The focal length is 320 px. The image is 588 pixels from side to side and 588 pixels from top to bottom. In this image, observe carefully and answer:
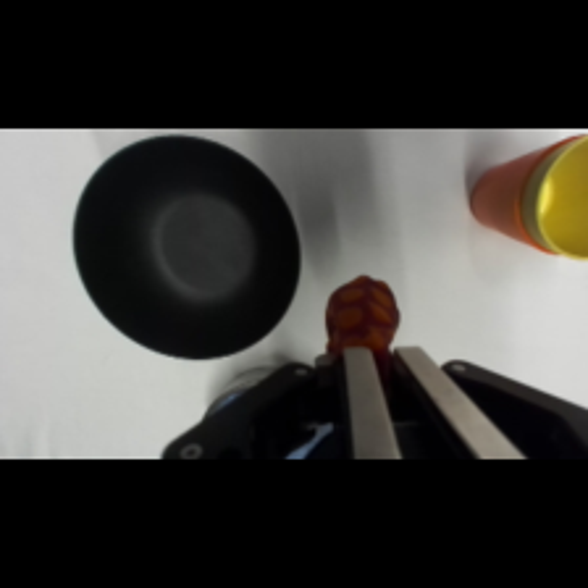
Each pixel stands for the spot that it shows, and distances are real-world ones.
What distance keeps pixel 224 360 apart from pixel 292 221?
0.579 feet

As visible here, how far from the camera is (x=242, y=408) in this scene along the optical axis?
0.306 ft

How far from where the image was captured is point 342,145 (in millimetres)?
284

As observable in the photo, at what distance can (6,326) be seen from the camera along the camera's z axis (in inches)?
13.00

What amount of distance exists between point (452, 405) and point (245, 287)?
24.8 centimetres

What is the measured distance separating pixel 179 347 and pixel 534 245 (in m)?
0.284

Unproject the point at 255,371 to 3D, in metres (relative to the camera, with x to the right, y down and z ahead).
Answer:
(-0.041, 0.077, 0.330)

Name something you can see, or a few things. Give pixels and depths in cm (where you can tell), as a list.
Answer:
- ball (360, 316): 13.5 cm
- yellow cup (542, 198)
- bench (395, 198): 29.5 cm

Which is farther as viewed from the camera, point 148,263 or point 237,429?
point 148,263

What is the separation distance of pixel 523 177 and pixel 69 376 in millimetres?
450

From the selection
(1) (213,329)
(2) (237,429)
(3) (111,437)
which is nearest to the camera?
(2) (237,429)

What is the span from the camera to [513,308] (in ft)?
1.060

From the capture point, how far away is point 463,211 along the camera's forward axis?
0.977 feet

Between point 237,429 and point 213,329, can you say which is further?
point 213,329

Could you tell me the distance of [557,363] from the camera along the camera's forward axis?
1.114ft

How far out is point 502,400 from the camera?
0.096 metres

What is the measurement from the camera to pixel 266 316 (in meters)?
0.273

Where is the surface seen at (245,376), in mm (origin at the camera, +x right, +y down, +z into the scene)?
(-51, 81, 325)
